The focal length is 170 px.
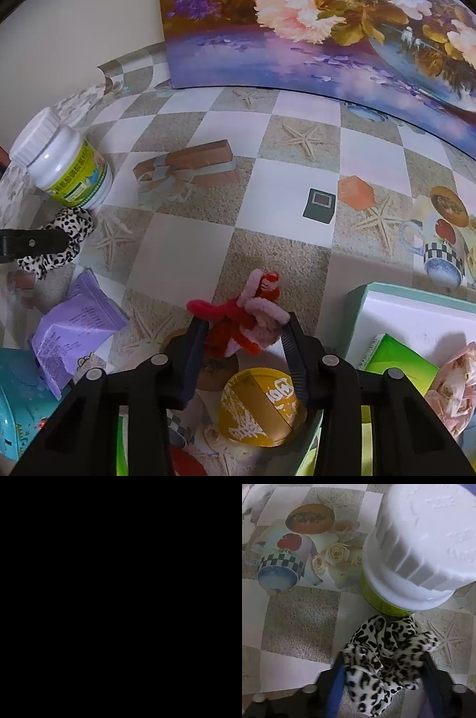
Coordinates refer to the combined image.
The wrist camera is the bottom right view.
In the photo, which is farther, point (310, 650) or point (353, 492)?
point (353, 492)

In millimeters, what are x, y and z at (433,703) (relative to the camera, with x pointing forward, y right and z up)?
(73, 38, -54)

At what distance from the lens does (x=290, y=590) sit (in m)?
0.15

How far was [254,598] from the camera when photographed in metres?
0.14

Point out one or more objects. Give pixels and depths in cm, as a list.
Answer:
- white-capped pill bottle (428, 545): 4.8 cm
- checked tablecloth (298, 613): 14.3 cm

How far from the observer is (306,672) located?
133 mm

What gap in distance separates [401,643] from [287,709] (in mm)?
79

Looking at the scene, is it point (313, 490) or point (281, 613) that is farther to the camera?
point (313, 490)

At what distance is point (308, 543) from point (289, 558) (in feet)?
0.08

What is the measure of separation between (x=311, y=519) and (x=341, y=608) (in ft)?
0.33

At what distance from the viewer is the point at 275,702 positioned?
0.226 feet

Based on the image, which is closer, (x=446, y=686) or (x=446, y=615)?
(x=446, y=686)

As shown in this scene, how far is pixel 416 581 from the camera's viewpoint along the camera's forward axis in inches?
2.33

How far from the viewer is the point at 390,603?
0.09m

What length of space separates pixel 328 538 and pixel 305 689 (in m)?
0.13

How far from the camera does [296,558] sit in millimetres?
152

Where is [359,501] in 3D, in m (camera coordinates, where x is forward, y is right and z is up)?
(0.168, -0.003, 0.109)

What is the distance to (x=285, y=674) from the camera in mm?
132
